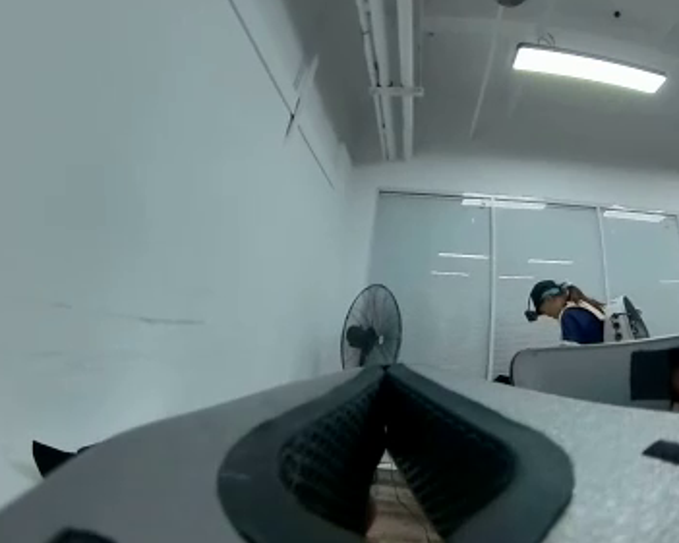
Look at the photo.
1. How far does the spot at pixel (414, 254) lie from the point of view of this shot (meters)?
2.55 m
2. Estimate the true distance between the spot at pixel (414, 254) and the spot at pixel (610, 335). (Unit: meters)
1.69 m
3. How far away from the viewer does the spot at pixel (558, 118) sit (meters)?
2.35 m
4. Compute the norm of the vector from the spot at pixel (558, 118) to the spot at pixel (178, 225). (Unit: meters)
3.53 m
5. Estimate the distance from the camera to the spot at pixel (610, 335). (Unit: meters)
1.05 m
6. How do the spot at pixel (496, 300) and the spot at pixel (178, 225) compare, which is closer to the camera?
the spot at pixel (178, 225)
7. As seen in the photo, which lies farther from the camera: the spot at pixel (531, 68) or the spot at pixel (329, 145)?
the spot at pixel (329, 145)
